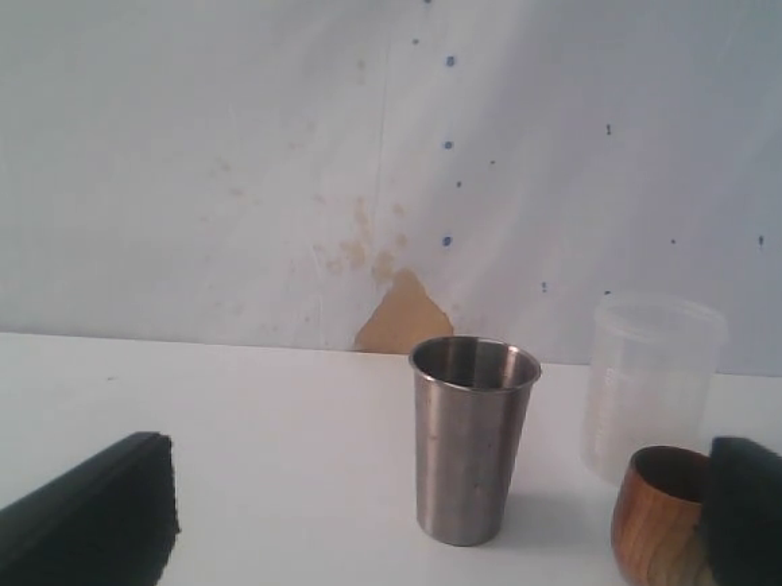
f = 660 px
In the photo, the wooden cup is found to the right of the gripper.
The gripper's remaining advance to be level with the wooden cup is 22 cm.
